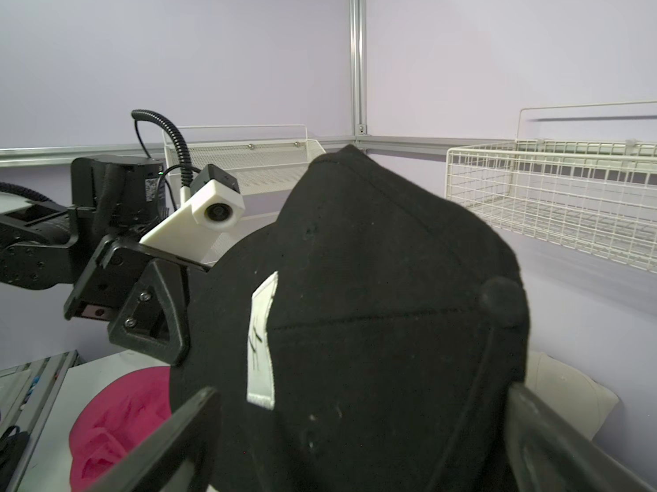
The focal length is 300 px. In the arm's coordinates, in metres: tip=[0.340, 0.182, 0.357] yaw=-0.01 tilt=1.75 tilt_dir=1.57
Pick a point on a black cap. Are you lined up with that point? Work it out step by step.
Black cap: pixel (397, 320)
Where the gripper would land if lowered straight down: (360, 401)
Gap right in the picture ≈ 0.012 m
Gap up in the picture ≈ 0.007 m
Picture right, in the arm's axes = (cos(yaw), sin(yaw)) = (cos(-0.01), sin(-0.01)) = (1.000, -0.010)
Picture up, in the arm's axes = (-sin(yaw), cos(yaw)) = (0.010, 1.000)
Move = gap right * picture right + gap up * picture up = 0.012 * (1.000, -0.010) + 0.007 * (0.010, 1.000) = (0.012, 0.007) m
New position = tip + move = (0.340, 0.182) + (0.012, 0.007) = (0.352, 0.189) m
Distance to move = sqrt(0.012^2 + 0.007^2) = 0.014 m
Lined up (within 0.02 m)? 0.014 < 0.02, so yes
